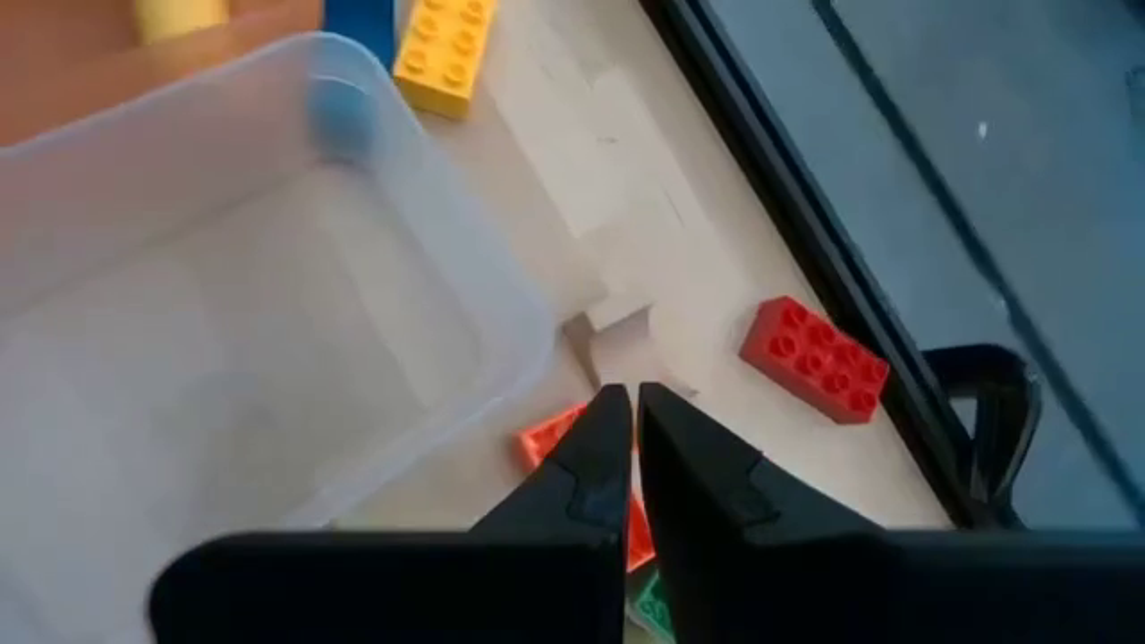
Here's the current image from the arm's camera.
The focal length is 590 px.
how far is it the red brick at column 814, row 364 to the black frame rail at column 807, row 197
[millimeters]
My estimate is 83 mm.

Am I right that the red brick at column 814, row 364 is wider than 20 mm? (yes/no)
Yes

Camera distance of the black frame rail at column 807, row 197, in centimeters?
It's 28.5 cm away.

